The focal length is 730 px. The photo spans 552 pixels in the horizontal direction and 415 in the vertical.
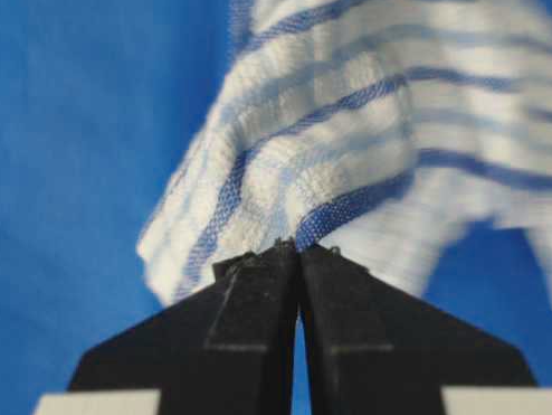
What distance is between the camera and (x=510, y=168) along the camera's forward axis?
11.05 inches

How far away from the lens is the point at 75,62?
1.027 feet

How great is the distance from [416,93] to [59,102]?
14.9cm

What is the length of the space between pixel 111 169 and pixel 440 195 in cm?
13.7

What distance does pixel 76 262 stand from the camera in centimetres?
30.5

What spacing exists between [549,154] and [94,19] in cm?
19.6

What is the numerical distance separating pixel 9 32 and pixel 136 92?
60mm

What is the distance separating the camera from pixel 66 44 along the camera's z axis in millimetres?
314

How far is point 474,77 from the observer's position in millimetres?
281

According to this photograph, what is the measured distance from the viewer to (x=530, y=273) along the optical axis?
11.71 inches

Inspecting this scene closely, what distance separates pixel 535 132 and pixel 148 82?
16.0 cm

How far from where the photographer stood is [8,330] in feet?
0.991

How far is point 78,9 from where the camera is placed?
12.41 inches

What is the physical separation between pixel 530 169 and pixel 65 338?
0.654ft

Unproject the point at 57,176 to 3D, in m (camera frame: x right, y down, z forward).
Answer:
(-0.092, -0.013, 0.308)

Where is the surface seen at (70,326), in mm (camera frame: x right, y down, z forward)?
(-85, 49, 302)

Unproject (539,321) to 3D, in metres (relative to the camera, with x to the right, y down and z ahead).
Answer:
(0.108, 0.047, 0.295)

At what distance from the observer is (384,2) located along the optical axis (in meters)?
0.270
